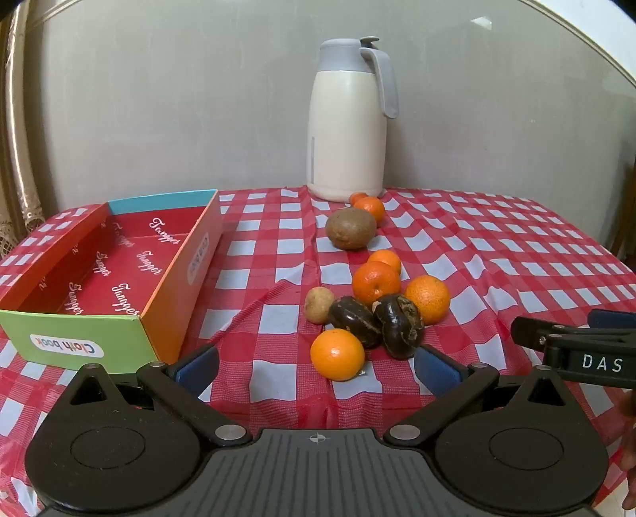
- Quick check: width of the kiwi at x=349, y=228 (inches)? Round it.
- about 2 in
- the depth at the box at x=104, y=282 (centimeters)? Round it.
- about 26 cm
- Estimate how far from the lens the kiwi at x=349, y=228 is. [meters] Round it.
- about 0.31 m
